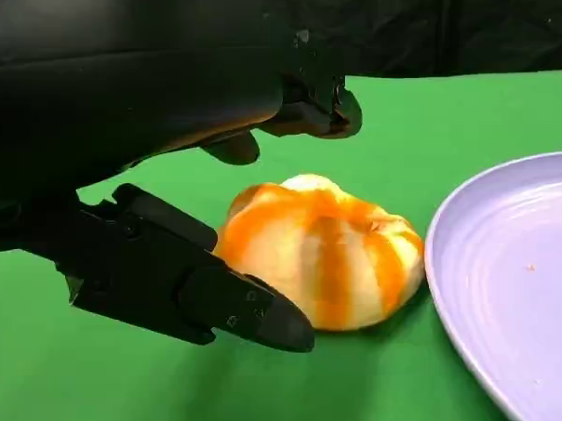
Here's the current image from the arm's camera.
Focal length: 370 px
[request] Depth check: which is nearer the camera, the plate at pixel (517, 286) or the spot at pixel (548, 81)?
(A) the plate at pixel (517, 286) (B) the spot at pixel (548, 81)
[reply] A
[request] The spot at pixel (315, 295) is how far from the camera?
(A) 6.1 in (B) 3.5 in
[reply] A
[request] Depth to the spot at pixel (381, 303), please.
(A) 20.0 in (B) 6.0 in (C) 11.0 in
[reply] B
